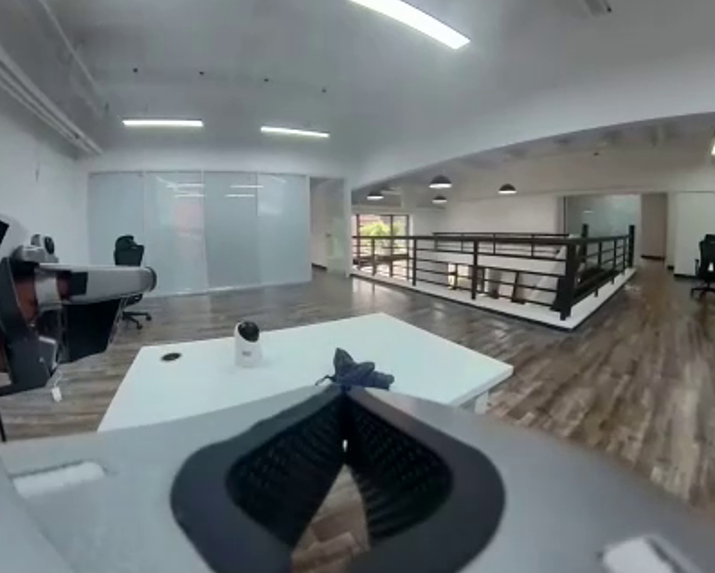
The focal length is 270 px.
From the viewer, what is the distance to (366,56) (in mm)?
2907

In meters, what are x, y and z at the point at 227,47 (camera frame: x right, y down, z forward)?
(-1.612, -2.939, 2.429)

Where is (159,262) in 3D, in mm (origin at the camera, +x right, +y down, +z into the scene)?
(-3261, -339, 3862)

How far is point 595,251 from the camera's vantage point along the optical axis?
342.7 cm

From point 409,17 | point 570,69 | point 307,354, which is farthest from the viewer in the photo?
point 570,69

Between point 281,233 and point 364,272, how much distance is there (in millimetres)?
1819

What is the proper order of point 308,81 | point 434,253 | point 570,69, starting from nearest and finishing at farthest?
1. point 570,69
2. point 308,81
3. point 434,253

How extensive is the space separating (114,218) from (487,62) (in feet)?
18.92

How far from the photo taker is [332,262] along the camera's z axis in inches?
230.86

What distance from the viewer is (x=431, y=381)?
60.3 cm

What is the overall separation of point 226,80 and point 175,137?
4.445ft

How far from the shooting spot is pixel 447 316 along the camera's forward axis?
3.23m

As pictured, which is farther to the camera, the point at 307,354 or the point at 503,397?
the point at 503,397

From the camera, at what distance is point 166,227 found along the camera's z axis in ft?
12.59

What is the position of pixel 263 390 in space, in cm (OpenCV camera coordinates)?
(-20.4, 23.1, 57.0)

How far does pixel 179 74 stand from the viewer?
2.75 metres

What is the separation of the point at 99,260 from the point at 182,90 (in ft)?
9.86

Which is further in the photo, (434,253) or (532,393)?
(434,253)

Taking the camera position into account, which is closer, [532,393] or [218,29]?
[532,393]

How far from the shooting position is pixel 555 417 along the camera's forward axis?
4.362 feet

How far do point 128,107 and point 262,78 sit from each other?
2.22 meters

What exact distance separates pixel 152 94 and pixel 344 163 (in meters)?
3.73

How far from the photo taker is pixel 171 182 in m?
3.75
